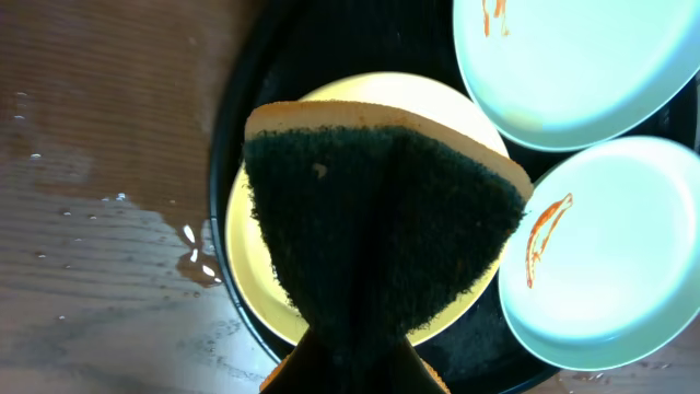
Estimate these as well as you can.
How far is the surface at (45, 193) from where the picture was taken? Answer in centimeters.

~18.8 centimeters

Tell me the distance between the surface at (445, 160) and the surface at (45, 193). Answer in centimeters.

~21.9 centimeters

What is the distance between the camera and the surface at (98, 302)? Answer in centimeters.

~21.1 centimeters

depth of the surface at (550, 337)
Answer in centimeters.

~29.7 centimeters

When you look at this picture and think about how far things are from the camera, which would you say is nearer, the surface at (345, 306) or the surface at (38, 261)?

the surface at (345, 306)

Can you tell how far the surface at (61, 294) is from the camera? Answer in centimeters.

~20.4 centimeters

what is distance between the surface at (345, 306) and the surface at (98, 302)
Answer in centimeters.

~21.0 centimeters

